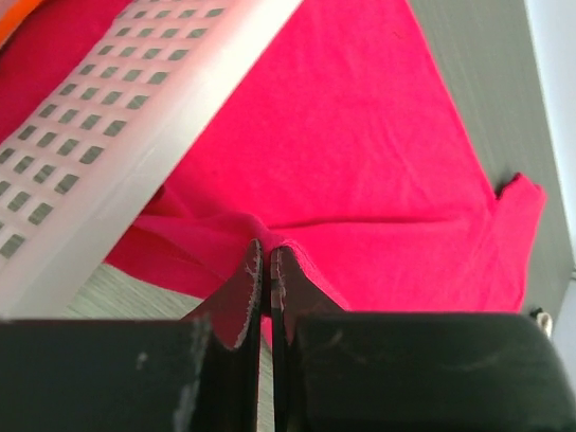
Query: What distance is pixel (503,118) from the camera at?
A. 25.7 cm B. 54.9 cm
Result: B.
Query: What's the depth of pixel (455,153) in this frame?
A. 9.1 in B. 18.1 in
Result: B.
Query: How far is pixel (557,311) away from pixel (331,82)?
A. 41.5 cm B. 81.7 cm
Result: B.
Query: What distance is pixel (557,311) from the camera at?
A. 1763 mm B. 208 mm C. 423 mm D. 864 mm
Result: D.
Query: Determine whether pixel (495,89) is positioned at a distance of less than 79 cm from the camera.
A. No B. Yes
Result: B.
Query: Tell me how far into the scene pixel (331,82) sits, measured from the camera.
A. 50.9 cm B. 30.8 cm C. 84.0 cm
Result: B.
